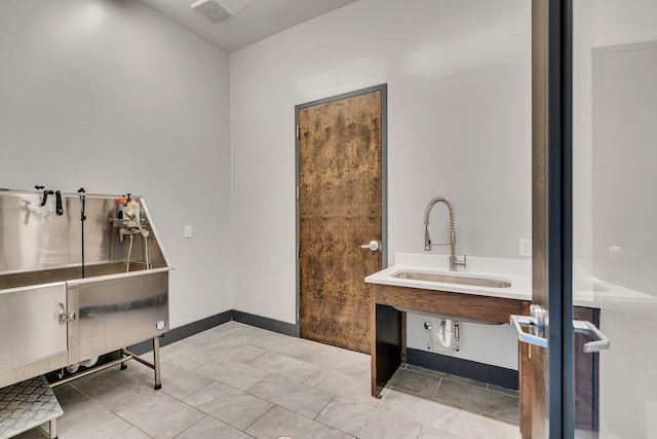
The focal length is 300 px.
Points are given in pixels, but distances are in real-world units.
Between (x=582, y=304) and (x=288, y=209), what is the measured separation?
2.74 metres

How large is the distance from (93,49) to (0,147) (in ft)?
3.43

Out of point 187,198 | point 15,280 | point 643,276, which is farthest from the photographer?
point 187,198

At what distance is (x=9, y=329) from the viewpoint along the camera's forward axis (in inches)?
59.5

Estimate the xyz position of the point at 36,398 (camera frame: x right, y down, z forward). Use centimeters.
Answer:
(-171, 105, 178)

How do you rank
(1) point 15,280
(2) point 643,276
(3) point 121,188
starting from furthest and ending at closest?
(3) point 121,188, (1) point 15,280, (2) point 643,276

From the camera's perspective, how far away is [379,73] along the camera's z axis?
268cm

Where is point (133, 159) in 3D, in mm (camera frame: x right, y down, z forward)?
(-1746, -534, 2730)

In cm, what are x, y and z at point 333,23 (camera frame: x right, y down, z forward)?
(4, -187, 291)

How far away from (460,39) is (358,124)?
99 cm

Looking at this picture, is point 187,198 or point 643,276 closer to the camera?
point 643,276

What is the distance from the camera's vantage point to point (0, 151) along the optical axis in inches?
78.5

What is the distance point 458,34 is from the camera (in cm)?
232

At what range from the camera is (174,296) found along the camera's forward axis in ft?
9.97

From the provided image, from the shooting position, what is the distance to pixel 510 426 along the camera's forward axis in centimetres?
181

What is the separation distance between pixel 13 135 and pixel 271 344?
2557mm

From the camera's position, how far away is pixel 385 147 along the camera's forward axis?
2.63m

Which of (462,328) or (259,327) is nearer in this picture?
(462,328)

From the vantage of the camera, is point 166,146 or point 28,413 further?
point 166,146

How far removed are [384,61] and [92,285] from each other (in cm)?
273

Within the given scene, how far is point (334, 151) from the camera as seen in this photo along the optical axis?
2893 millimetres

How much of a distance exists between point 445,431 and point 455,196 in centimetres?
155

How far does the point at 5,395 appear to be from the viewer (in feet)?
5.85
